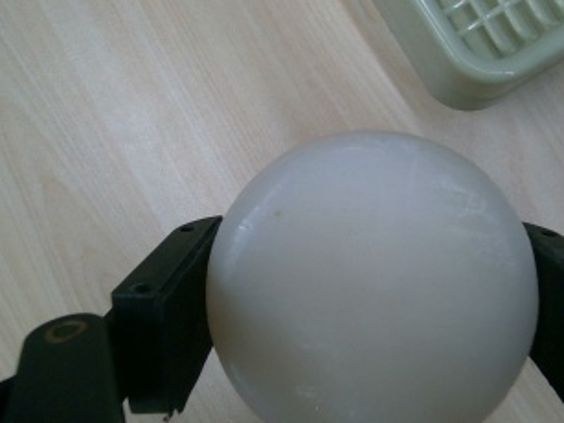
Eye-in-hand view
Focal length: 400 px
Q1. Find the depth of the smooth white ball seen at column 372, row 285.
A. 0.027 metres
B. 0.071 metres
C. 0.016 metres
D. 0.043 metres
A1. B.

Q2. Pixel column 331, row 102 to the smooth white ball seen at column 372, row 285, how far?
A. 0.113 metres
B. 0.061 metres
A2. A.

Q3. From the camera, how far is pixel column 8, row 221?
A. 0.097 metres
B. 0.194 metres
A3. B.

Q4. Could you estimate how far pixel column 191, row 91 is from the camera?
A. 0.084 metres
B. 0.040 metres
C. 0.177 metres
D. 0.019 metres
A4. C.

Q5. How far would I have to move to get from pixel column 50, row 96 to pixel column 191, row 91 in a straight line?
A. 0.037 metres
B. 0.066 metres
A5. B.

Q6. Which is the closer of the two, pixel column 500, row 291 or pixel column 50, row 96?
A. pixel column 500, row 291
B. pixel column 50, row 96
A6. A.

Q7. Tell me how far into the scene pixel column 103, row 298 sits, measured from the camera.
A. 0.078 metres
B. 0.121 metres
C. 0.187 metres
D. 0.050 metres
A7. C.

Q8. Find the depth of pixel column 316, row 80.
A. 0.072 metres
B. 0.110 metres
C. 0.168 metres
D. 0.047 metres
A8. C.

